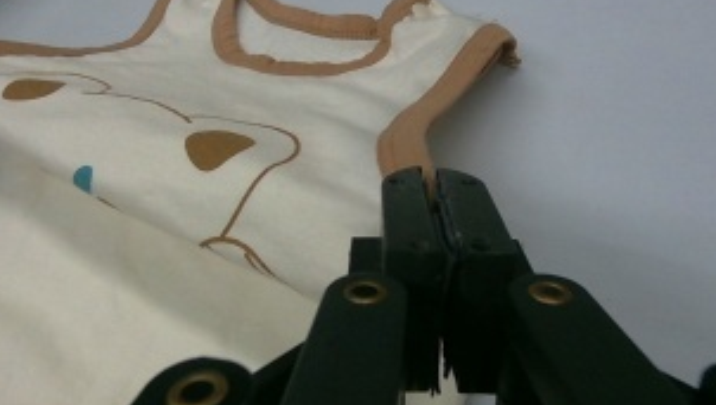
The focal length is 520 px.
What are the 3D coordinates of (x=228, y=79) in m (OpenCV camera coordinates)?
(-0.060, -0.057, 0.240)

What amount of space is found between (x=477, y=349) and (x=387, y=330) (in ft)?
0.068

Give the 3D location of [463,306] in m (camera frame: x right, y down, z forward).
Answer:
(0.016, 0.015, 0.076)

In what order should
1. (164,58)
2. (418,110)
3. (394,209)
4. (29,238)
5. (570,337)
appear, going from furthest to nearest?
(164,58) → (29,238) → (418,110) → (394,209) → (570,337)

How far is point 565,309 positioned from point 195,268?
0.510 feet

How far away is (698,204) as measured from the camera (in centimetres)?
15.1

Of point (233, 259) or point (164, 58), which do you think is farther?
point (164, 58)

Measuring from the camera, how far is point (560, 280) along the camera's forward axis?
0.074 metres

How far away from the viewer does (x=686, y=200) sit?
153mm

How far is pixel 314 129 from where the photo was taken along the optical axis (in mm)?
198

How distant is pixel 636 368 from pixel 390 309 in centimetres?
3.0

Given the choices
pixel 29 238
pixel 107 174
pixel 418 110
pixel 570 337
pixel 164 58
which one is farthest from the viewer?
pixel 164 58

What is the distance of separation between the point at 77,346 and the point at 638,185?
0.206 m

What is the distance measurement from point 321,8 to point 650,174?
17.3cm

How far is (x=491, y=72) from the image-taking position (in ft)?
0.663

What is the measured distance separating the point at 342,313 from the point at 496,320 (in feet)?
0.079

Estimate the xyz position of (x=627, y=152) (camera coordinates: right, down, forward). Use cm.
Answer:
(9.0, -1.7, 16.6)

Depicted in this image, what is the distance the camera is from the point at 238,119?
0.689 feet

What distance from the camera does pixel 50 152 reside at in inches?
8.02

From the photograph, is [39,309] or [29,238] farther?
[29,238]

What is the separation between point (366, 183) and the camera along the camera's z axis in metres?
0.175

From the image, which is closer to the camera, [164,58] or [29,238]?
[29,238]

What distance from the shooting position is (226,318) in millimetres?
180
